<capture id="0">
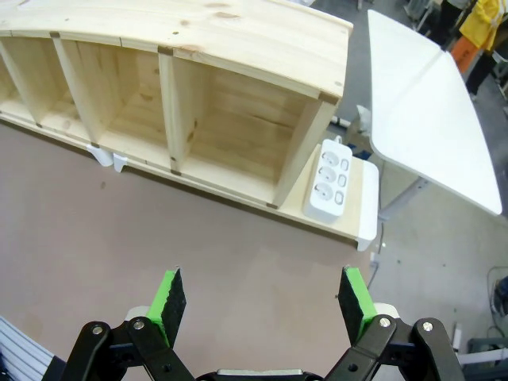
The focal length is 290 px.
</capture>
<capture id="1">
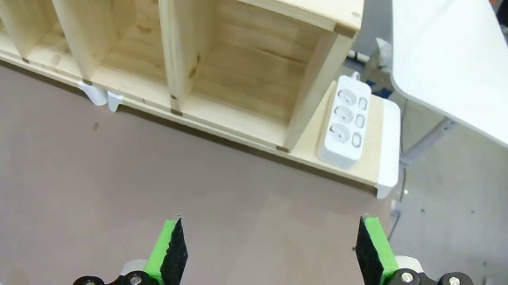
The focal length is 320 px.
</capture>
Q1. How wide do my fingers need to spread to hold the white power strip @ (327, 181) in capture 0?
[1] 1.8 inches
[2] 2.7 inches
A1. [2]

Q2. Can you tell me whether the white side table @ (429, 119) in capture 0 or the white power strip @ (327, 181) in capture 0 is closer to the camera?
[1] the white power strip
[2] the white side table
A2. [1]

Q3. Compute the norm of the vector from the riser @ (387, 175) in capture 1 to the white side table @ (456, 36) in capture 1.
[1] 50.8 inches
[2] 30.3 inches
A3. [2]

